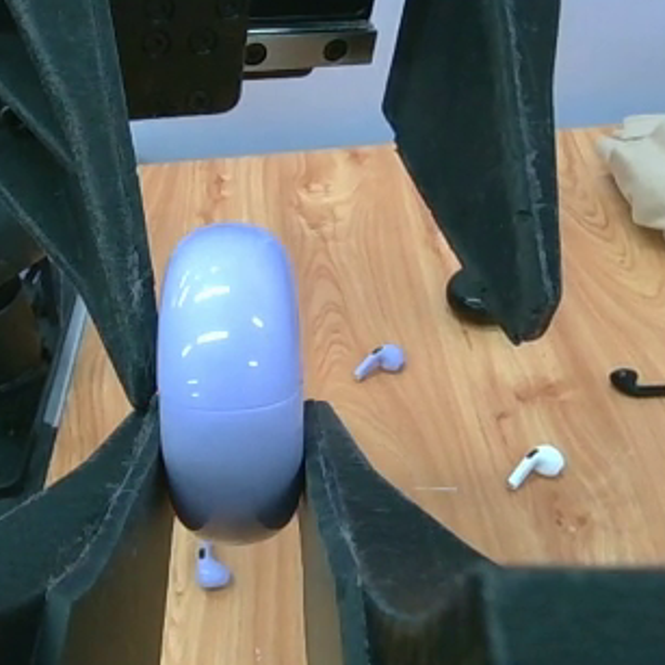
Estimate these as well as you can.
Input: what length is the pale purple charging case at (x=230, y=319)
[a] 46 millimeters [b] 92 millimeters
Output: [a] 46 millimeters
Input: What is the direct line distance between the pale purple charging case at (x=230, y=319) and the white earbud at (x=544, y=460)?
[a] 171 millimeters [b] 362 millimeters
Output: [b] 362 millimeters
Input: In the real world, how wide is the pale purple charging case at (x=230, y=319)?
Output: 19 millimeters
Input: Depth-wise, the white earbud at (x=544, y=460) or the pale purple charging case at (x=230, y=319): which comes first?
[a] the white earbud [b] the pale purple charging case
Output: [b] the pale purple charging case
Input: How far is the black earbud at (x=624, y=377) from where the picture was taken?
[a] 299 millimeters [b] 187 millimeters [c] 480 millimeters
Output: [c] 480 millimeters
